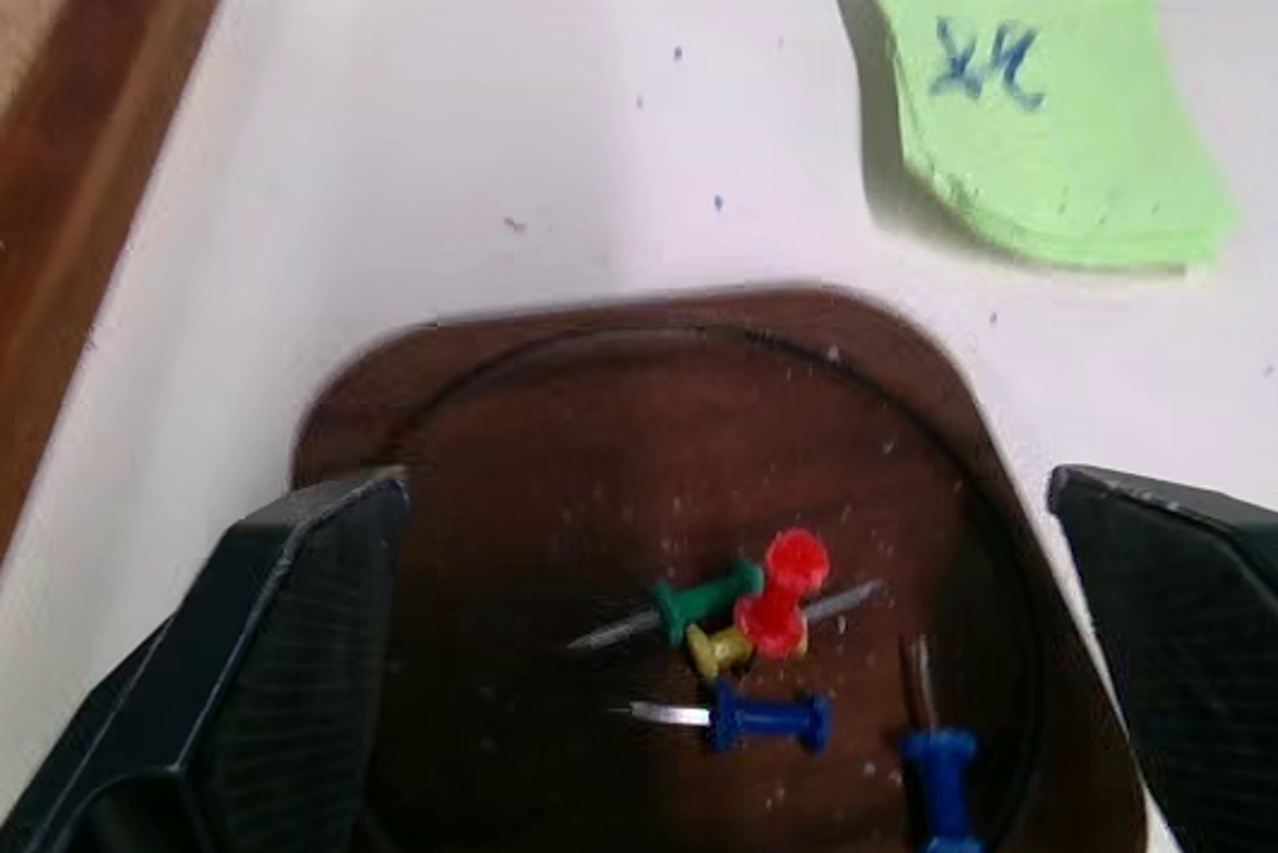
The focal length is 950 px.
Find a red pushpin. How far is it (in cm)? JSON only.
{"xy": [796, 563], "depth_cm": 13.6}
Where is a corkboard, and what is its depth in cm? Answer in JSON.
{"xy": [6, 56], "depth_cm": 19.1}
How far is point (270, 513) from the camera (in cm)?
8.0
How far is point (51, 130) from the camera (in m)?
0.175
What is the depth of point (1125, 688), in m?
0.087
